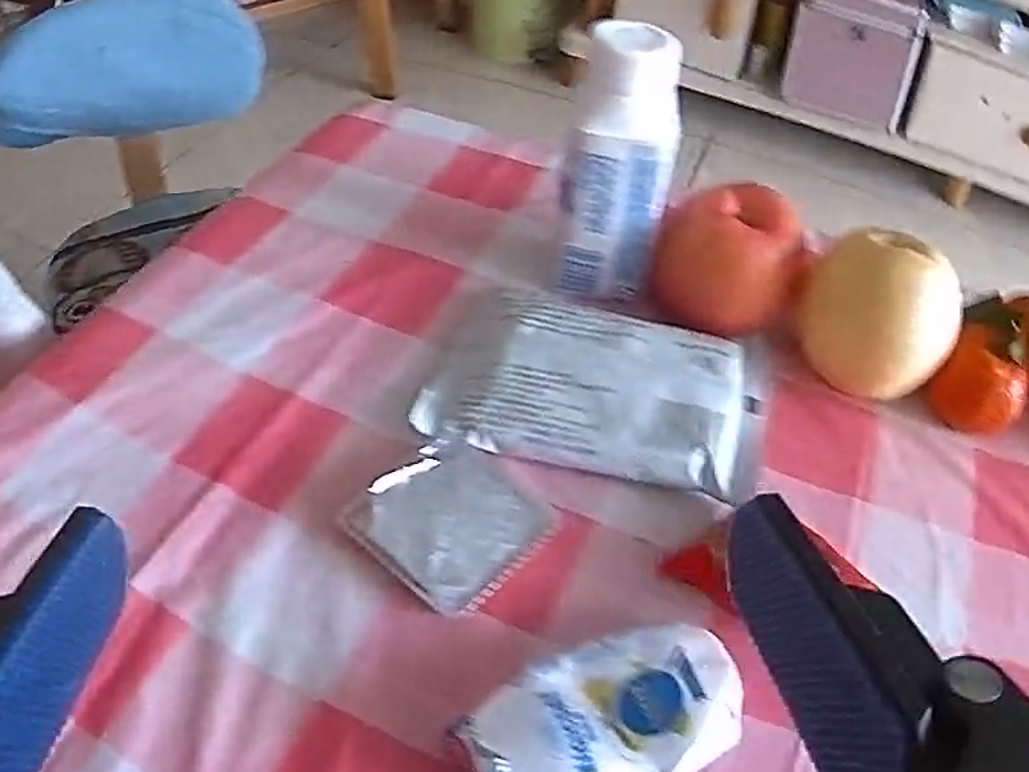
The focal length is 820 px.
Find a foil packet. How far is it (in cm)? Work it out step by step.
Pixel: (544, 378)
Edges: (444, 357), (763, 425)
Size in the image = √((763 − 444)² + (425 − 357)²) = 326 px
True size ≈ 14.6 cm
Depth = focal length × true size / size in the image = 820 × 14.6 / 326 = 36.7 cm
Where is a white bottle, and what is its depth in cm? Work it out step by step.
Pixel: (625, 138)
Edges: (565, 150), (672, 172)
Size in the image = √((672 − 565)² + (172 − 150)²) = 109 px
True size ≈ 5.0 cm
Depth = focal length × true size / size in the image = 820 × 5.0 / 109 = 37.6 cm
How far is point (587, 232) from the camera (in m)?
0.380
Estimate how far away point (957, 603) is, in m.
0.268
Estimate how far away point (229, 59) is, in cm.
73.1
